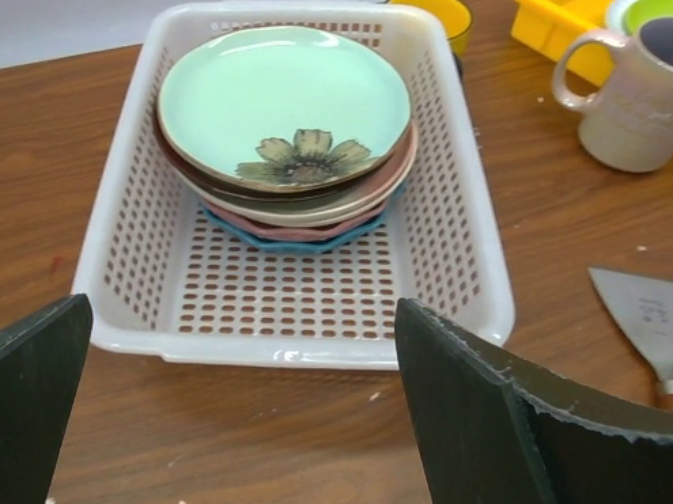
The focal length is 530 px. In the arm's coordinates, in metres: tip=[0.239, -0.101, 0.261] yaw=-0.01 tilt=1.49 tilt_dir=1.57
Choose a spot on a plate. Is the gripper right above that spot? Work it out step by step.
Plate: pixel (278, 108)
Going straight down, the gripper lands at: (267, 492)
Offset right in the picture ≈ 0.011 m
Offset up in the picture ≈ 0.265 m
Picture right, in the arm's axes = (cos(yaw), sin(yaw)) = (cos(-0.01), sin(-0.01)) = (1.000, -0.010)
Picture up, in the arm's axes = (-sin(yaw), cos(yaw)) = (0.010, 1.000)
Move = offset right * picture right + offset up * picture up = 0.011 * (1.000, -0.010) + 0.265 * (0.010, 1.000) = (0.014, 0.265) m
Target = tip + move = (0.239, -0.101) + (0.014, 0.265) = (0.253, 0.164) m
Distance to move = sqrt(0.014^2 + 0.265^2) = 0.265 m
Lined up (within 0.02 m)? 0.265 >= 0.02, so no
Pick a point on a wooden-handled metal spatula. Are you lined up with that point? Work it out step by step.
Wooden-handled metal spatula: pixel (651, 309)
Going straight down, the gripper lands at: (267, 492)
Offset right in the picture ≈ 0.306 m
Offset up in the picture ≈ 0.128 m
Picture right, in the arm's axes = (cos(yaw), sin(yaw)) = (cos(-0.01), sin(-0.01)) = (1.000, -0.010)
Picture up, in the arm's axes = (-sin(yaw), cos(yaw)) = (0.010, 1.000)
Move = offset right * picture right + offset up * picture up = 0.306 * (1.000, -0.010) + 0.128 * (0.010, 1.000) = (0.307, 0.125) m
Target = tip + move = (0.239, -0.101) + (0.307, 0.125) = (0.546, 0.024) m
Distance to move = sqrt(0.307^2 + 0.125^2) = 0.331 m
Lined up (within 0.02 m)? 0.331 >= 0.02, so no
